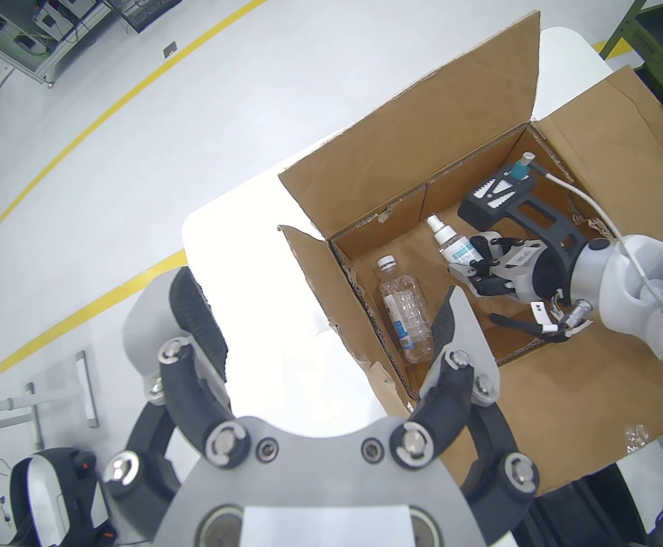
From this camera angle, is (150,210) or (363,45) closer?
(363,45)

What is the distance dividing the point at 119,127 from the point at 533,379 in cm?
253.2

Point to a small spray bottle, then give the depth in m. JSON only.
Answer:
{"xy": [457, 247], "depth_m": 0.352}

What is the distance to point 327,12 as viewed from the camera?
1.344 metres

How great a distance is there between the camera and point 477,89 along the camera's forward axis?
244mm

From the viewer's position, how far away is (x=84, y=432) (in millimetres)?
1404

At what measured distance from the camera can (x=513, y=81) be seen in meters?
0.245

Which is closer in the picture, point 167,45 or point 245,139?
point 245,139

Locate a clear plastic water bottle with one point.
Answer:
(404, 316)

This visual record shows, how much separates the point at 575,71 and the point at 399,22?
1.237 meters

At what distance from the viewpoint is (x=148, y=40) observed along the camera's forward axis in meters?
1.774

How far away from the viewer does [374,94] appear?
1195mm

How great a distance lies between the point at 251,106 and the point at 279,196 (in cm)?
118.7

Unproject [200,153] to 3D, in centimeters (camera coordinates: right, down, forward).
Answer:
(-73.1, -73.1, 144.0)

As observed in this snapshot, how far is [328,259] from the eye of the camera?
1.031 ft

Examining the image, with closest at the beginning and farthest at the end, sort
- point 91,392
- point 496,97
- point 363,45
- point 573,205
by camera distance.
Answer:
point 496,97 → point 573,205 → point 363,45 → point 91,392

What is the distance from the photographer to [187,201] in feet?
4.642

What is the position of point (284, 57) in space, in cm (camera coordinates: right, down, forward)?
(-23.0, -127.4, 137.8)

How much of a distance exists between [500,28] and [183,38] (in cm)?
204.8
